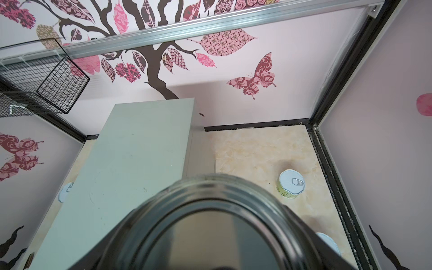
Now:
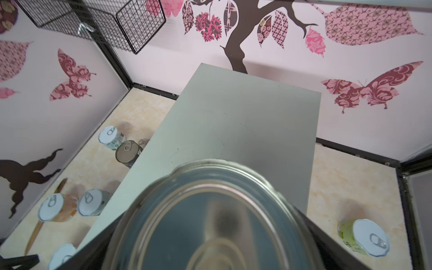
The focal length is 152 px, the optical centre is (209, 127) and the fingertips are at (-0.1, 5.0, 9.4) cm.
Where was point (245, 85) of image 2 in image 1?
[147, 110]
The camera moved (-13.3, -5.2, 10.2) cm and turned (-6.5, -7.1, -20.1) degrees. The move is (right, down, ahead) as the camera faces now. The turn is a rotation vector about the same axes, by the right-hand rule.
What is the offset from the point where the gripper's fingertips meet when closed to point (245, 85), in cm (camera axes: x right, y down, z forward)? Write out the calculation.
Match in image 1: (147, 110)
Lens distortion: small
Corrected for the turn = (147, 110) rotated by (6.5, 7.1, 20.1) degrees = (179, 77)
Disparity in x = 179 - 245 = -66 px
Pixels from centre = 179 - 209 = -30 px
Depth = (focal length * move right - pixels from centre * move ahead) / disparity = (152 * (-13.3) - (-30) * 10.2) / (-66) = (-2021.6 - (-306)) / (-66) = -1715.6 / (-66) = 26.0 cm
Right of the camera ≈ 6.1 cm
Down from the camera ≈ -6.8 cm
From the fingertips = (right, down, depth) - fingertips = (6.1, -6.8, 26.0) - (-0.1, 5.0, 9.4) = (6.2, -11.8, 16.6) cm
Would closing now pinch that exact spot? no
